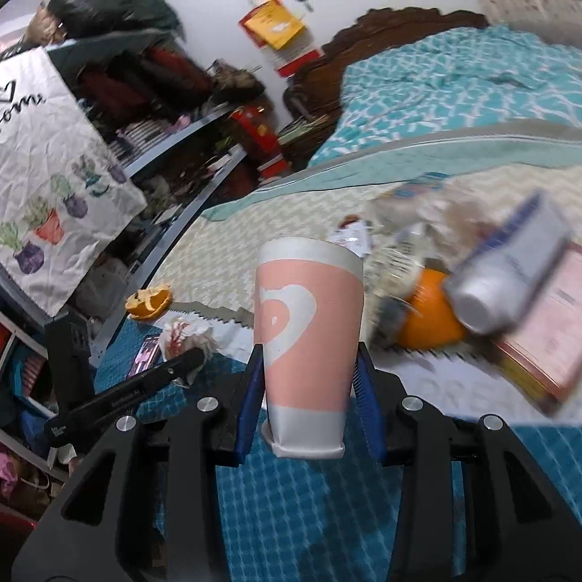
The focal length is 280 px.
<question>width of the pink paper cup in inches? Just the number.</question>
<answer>1.5</answer>
